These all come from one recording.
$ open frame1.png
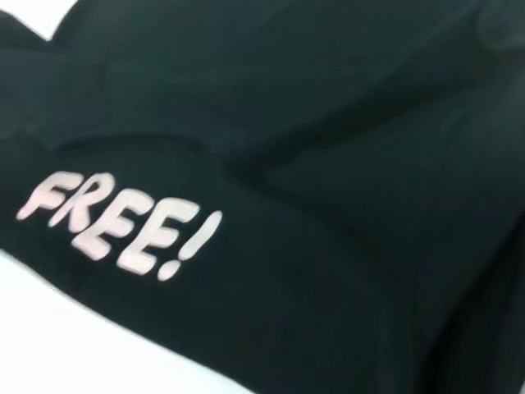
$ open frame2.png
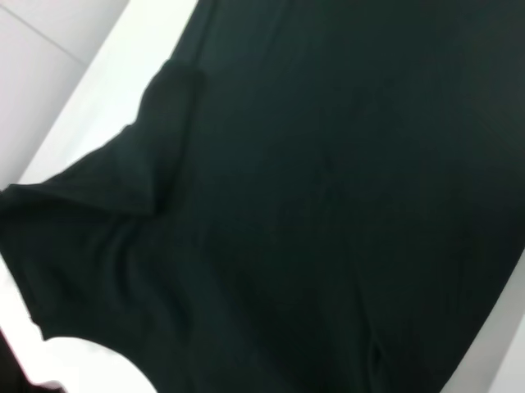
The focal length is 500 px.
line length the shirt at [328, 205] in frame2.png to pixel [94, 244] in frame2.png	27.3 cm
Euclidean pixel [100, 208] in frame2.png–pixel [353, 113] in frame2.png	30.5 cm
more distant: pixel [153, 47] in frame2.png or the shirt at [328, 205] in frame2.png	pixel [153, 47] in frame2.png
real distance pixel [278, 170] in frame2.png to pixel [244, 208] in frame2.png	4.1 cm
